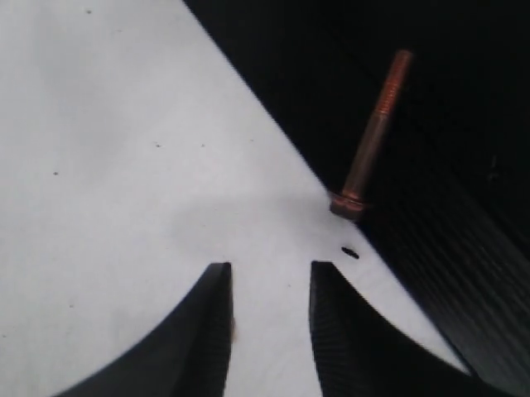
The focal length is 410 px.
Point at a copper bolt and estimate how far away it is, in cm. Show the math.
Location: (373, 141)
Opposite edges: (342, 217), (395, 55)
Apparent size = √((395 − 342)² + (217 − 55)²) = 170 px
Physical size ≈ 8.2 cm
Distance = focal length × physical size / apparent size = 410 × 8.2 / 170 = 19.8 cm
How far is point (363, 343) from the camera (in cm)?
7.5
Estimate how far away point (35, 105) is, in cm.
30.1
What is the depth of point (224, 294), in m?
0.100
